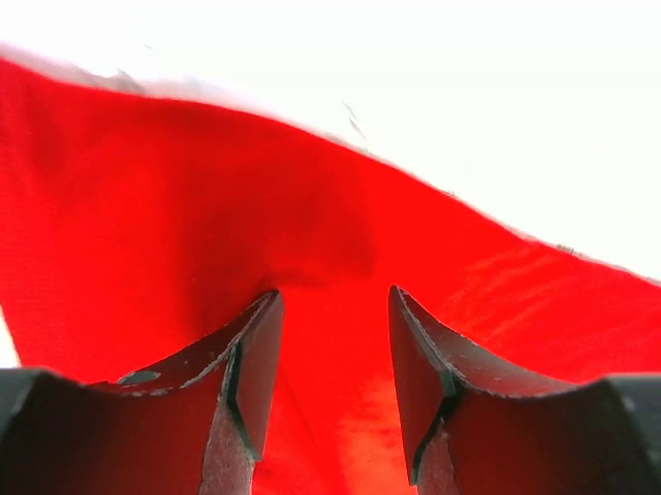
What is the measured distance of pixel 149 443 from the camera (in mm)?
52

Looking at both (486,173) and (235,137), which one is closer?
(235,137)

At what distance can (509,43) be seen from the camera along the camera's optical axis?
0.12 meters

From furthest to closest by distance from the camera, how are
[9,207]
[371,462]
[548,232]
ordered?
1. [371,462]
2. [548,232]
3. [9,207]

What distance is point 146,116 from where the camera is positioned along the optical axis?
4.10 inches

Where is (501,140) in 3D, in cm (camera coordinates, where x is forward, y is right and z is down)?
(14.1, 5.8, -3.8)

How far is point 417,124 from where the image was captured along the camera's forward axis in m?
0.13

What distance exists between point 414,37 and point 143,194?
8.9 cm

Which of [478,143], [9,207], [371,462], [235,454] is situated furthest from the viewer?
[371,462]

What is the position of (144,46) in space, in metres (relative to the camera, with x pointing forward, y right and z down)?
(0.098, -0.047, -0.049)

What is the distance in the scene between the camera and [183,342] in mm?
144

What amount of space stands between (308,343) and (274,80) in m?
0.10

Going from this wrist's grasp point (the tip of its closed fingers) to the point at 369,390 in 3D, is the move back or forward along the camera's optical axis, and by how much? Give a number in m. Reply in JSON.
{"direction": "forward", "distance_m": 0.033}

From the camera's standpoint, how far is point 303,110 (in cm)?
11.7

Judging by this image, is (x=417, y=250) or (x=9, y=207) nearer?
(x=9, y=207)

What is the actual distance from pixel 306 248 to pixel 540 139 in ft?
0.31

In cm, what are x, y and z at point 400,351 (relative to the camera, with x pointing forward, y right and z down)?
(12.0, 1.9, 3.0)

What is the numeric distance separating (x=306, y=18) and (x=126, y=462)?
0.10 meters

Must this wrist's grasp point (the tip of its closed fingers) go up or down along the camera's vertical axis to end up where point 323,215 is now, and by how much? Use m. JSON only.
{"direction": "up", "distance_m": 0.030}

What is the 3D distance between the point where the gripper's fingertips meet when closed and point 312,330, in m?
0.02

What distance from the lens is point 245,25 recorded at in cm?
10.1

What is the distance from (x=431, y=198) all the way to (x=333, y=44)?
63mm

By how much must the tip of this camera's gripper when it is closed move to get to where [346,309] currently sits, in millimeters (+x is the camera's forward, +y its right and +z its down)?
(9, 6, 5)

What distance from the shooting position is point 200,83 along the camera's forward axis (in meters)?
0.10

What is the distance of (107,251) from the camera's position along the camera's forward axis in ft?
0.39

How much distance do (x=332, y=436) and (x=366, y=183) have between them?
4.98 inches
